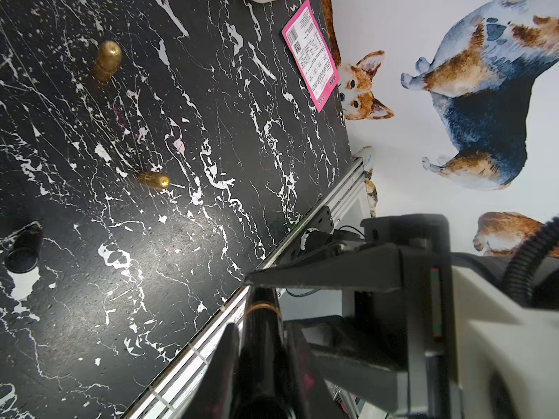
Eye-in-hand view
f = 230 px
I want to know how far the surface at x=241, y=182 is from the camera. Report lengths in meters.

0.404 m

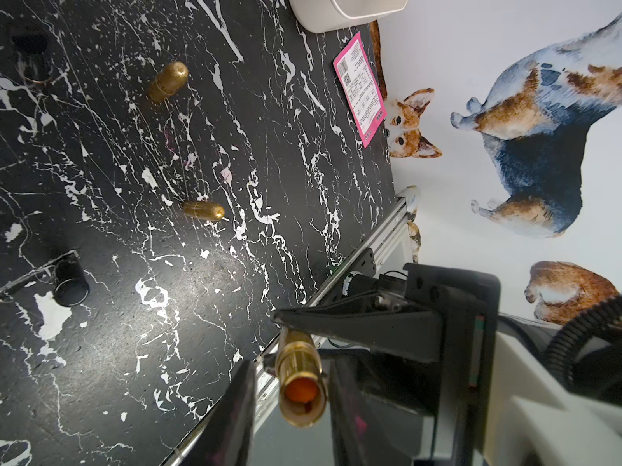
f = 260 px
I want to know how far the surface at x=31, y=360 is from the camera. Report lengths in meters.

0.214 m

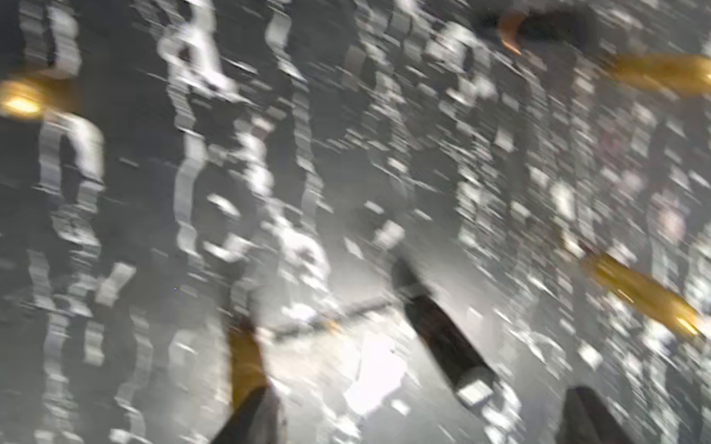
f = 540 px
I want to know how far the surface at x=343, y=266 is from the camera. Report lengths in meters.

0.296 m

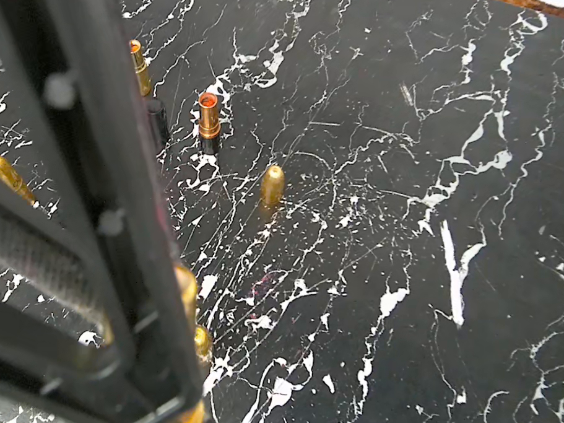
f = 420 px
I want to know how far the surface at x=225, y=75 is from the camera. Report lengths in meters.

0.451 m

